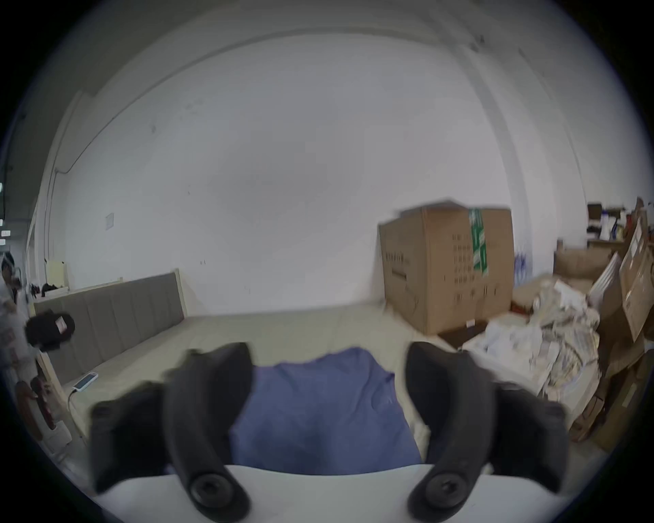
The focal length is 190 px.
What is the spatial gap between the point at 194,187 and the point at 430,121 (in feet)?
6.322

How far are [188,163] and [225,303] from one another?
1155 mm

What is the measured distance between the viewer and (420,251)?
674mm

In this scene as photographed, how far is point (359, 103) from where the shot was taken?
3.718 feet

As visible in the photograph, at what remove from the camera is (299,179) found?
119.4 cm

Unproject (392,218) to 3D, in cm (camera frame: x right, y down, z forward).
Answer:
(44.1, -29.3, 122.5)

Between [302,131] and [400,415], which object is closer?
[400,415]

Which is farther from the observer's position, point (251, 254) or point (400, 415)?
point (251, 254)

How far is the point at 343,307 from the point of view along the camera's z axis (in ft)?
3.903

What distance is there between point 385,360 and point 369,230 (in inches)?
33.68

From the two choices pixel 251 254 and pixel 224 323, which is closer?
pixel 224 323

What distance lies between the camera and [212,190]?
1.187 meters

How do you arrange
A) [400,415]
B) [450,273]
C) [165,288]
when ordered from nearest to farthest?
[400,415] → [450,273] → [165,288]

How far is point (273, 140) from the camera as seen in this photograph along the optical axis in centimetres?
116.3

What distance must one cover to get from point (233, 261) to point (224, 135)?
0.990 meters

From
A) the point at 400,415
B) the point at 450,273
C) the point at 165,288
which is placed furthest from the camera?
the point at 165,288

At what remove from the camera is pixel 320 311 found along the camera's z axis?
1.164 m

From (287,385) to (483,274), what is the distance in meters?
0.851

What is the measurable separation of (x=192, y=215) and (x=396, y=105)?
5.864 ft

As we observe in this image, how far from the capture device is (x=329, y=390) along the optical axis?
45.3 centimetres

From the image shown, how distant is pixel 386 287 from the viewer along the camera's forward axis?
1.190 m

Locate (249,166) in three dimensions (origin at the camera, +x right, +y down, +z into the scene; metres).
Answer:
(-0.544, -0.666, 1.179)

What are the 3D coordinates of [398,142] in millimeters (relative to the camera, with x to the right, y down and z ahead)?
(519, -868, 1167)
